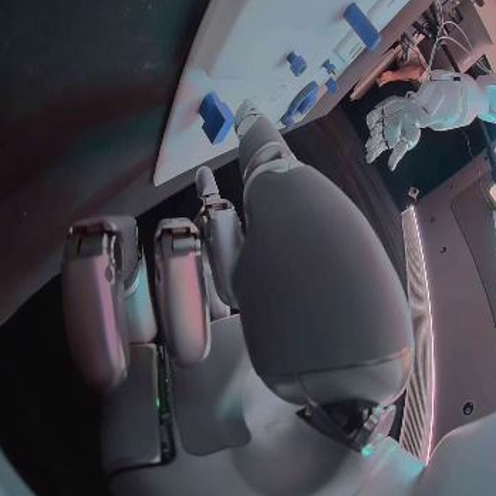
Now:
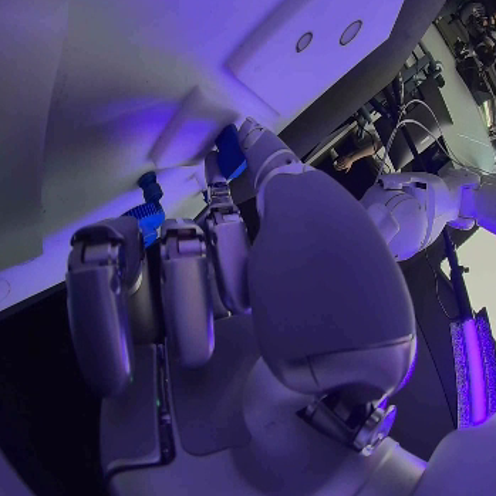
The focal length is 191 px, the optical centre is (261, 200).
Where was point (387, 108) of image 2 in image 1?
[428, 29]
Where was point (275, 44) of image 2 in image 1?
[381, 8]
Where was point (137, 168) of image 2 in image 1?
[326, 57]
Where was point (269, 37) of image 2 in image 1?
[380, 6]
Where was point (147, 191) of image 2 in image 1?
[326, 69]
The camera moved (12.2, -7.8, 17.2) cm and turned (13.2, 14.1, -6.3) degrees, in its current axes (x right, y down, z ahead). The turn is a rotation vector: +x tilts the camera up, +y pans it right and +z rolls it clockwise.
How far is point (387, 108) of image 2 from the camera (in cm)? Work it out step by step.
Same point in image 1: (428, 29)
Lens distortion: too large to triangulate
Estimated depth ~ 64.0 cm
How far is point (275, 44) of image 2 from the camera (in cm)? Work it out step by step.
Same point in image 1: (381, 8)
Lens distortion: too large to triangulate
Estimated depth ~ 8.8 cm
